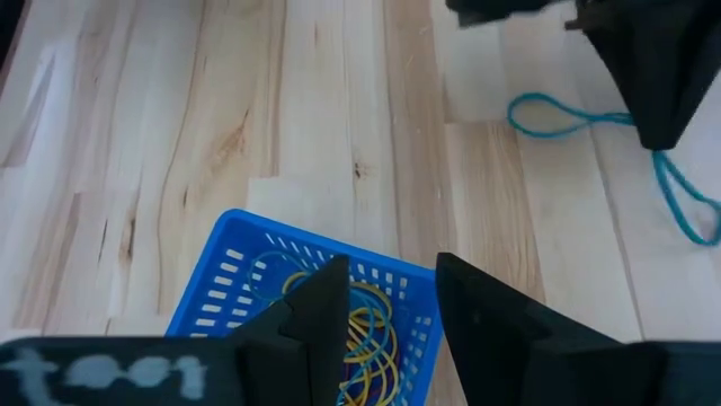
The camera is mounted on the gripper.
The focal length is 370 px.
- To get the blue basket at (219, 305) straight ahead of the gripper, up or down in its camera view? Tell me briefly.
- The answer is down.
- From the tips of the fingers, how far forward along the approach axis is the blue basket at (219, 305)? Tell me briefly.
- About 0.059 m along the axis.
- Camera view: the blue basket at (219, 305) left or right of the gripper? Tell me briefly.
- Left for the blue basket at (219, 305).
